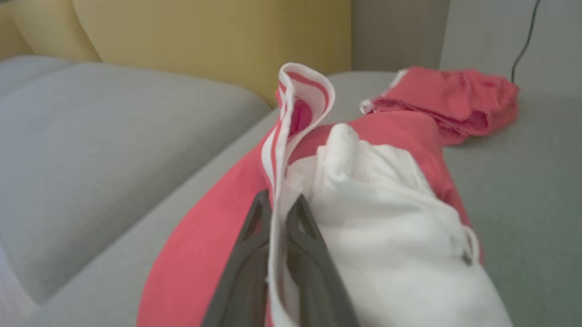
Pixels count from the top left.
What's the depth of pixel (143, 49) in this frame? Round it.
Approx. 0.90 m
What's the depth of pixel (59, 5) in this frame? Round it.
Approx. 1.13 m
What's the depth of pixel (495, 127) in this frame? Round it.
Approx. 0.33 m
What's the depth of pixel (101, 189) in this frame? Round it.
Approx. 0.42 m
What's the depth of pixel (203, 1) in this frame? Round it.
Approx. 0.63 m
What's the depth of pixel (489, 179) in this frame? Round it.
Approx. 0.28 m
